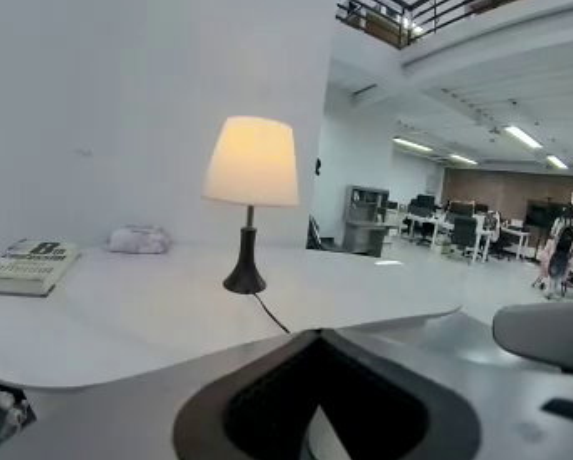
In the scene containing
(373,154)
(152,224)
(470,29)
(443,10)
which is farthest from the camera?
(373,154)

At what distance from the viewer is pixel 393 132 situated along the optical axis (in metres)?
4.076

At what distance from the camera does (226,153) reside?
0.464 m

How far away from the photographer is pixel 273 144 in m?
0.469

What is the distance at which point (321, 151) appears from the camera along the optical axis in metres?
3.753

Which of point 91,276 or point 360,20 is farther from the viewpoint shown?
point 360,20

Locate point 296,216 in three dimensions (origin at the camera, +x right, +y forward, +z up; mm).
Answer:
(37, 935, 49)

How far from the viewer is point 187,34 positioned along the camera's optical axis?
0.671 m

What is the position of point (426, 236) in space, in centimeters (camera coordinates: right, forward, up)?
(314.9, 518.8, -19.0)

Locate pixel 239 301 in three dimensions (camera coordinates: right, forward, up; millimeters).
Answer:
(-97, 514, -148)

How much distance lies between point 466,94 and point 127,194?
417.4 centimetres

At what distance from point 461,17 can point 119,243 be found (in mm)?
3680

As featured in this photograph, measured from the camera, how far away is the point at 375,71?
8.180ft

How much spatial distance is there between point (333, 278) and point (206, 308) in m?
0.358

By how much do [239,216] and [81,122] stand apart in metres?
0.605

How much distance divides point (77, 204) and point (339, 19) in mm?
3171

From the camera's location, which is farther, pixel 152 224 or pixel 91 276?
pixel 152 224

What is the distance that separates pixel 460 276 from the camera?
3.442 meters

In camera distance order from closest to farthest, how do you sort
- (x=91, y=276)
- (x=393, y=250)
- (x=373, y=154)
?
(x=91, y=276), (x=373, y=154), (x=393, y=250)

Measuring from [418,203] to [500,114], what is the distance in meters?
2.317

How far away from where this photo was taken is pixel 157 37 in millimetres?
646

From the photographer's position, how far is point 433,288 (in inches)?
25.79

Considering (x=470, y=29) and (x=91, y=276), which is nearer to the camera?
(x=91, y=276)
